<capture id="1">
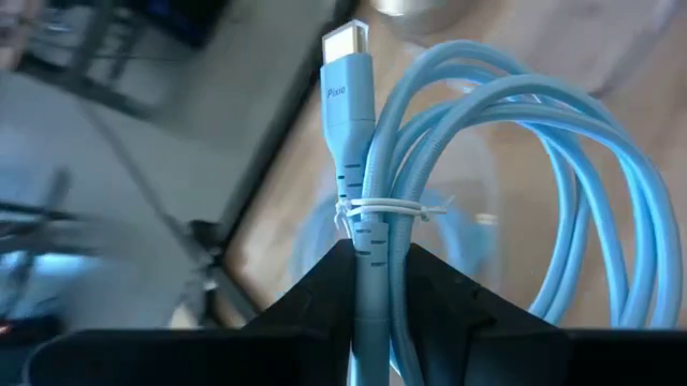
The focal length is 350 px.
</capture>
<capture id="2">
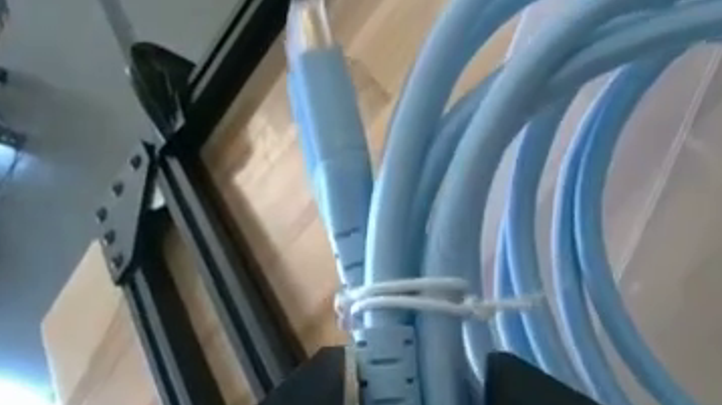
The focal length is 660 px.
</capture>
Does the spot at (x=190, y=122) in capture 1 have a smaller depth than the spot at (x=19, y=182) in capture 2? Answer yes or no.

yes

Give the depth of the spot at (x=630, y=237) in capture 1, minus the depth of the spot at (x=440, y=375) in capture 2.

155mm

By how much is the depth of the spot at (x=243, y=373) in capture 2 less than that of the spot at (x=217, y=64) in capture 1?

2077mm

